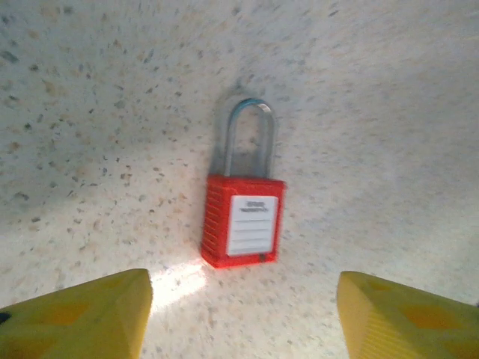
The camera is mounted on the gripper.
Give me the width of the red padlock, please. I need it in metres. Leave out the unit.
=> 0.042
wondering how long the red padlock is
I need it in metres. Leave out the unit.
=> 0.087
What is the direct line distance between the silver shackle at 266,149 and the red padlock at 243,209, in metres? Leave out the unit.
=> 0.045
